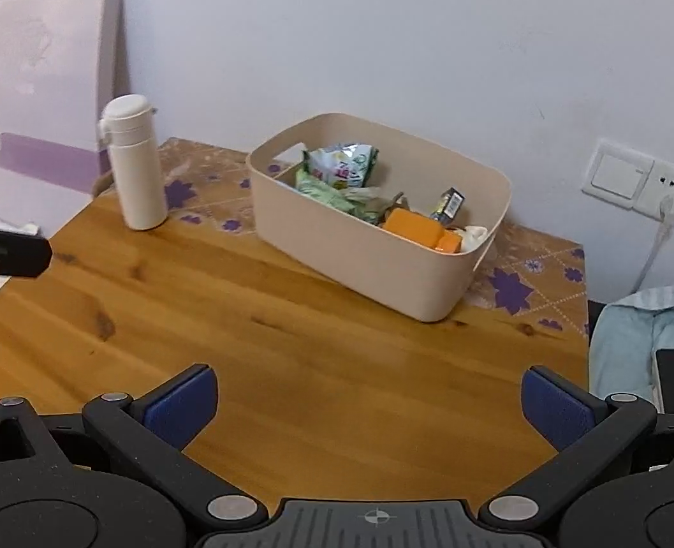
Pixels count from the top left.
I want to know how far the spot at pixel (71, 27) is from the spot at pixel (488, 312). Measure in cm.
86.0 cm
I want to know how far the spot at pixel (79, 510) is from the spot at pixel (340, 375). Measure in cm.
42.0 cm
I want to know how far the spot at pixel (254, 77) is from the spot at pixel (238, 162). Measure in cm.
14.0 cm
I'd like to know how much farther the spot at pixel (254, 77) is than the spot at pixel (79, 510) from where the camera is. Measure in cm.
63.2 cm
how far away is the spot at pixel (474, 56) from the camera in this shot
Measure in cm.
55.0 cm
Find which of the spot at pixel (340, 375) and the spot at pixel (71, 27) lies farther from the camera.
the spot at pixel (71, 27)
